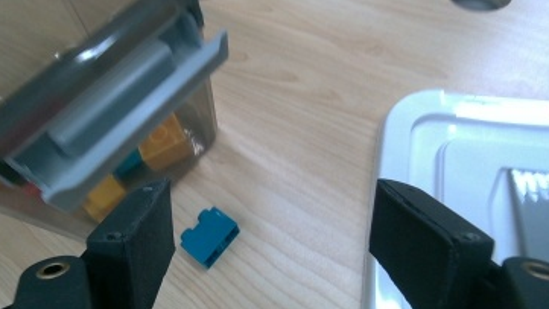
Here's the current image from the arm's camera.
### Planning a pinch grasp: is the teal-blue brick narrower than the 7 centimeters finger gap?
Yes

### How far off is the teal-blue brick @ [210, 236] from the white lid @ [473, 151]?
17.4 centimeters

